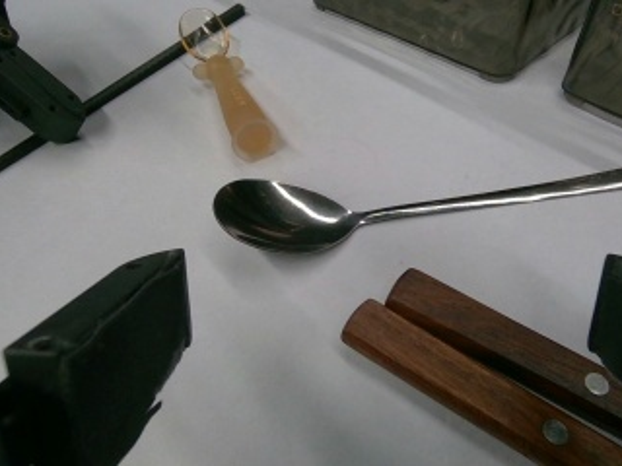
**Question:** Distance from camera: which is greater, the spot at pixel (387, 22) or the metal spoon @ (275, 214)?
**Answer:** spot at pixel (387, 22)

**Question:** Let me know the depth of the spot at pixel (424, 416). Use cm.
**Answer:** 11.5

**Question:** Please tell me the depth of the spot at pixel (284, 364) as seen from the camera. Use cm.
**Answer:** 13.2

